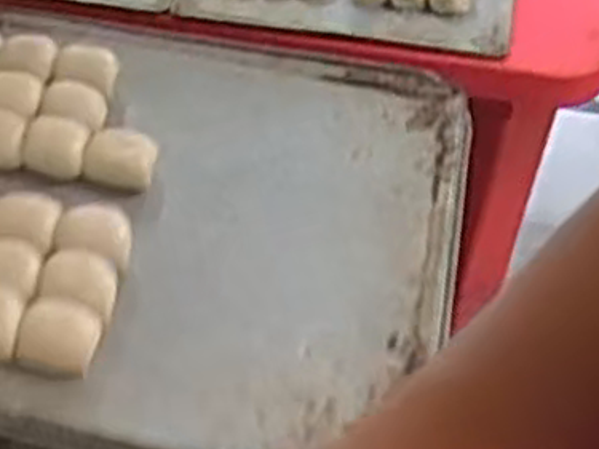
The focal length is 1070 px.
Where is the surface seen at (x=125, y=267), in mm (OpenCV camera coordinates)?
(-104, 26, 640)

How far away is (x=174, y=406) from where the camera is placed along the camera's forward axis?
578 millimetres

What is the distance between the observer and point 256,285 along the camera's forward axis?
2.163 feet

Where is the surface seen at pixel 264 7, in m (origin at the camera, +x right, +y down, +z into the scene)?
(-0.039, -0.229, 1.152)

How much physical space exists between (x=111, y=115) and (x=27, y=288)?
0.159 meters

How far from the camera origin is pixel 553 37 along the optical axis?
44.55 inches

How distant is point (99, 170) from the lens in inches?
27.21

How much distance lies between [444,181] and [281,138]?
108mm

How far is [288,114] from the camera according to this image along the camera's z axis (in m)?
0.752

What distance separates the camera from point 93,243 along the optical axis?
25.14 inches

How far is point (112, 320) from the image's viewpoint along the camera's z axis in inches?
23.93

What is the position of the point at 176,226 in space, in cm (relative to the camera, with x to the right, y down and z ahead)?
(-7.8, 0.1, 67.6)

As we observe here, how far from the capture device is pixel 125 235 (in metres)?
0.648

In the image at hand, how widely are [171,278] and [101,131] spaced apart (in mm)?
120

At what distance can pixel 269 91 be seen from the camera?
76.4 centimetres

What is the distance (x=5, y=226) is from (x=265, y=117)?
0.206 m
